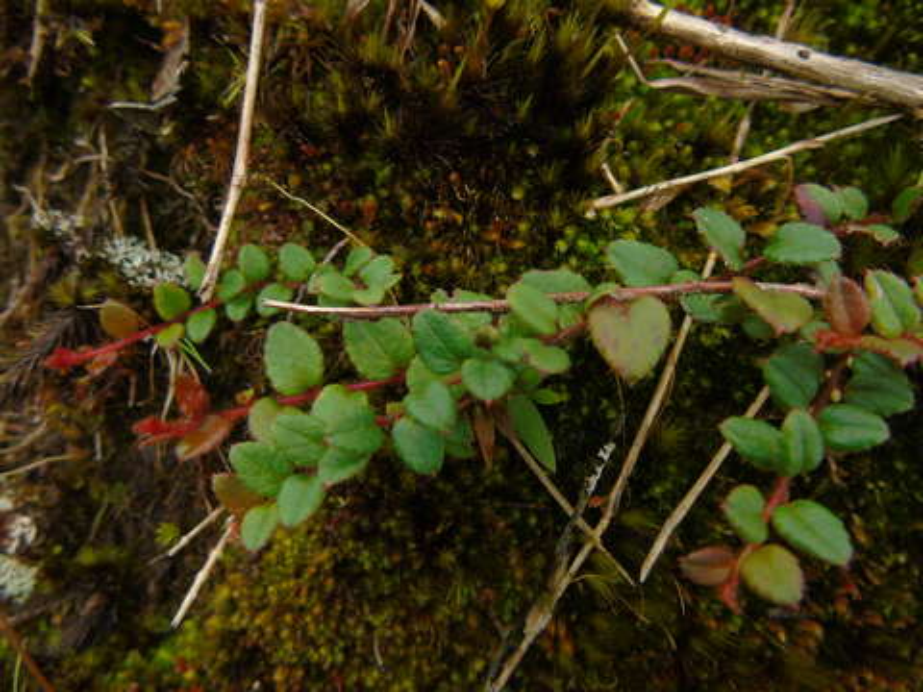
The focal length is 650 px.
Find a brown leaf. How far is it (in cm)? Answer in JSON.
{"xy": [485, 433], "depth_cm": 8.7}
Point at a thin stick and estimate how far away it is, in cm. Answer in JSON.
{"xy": [556, 296], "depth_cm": 8.8}
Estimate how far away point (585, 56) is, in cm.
11.1
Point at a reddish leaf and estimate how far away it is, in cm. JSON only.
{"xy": [162, 429], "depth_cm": 10.6}
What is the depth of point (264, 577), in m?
0.13
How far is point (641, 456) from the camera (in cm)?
11.5
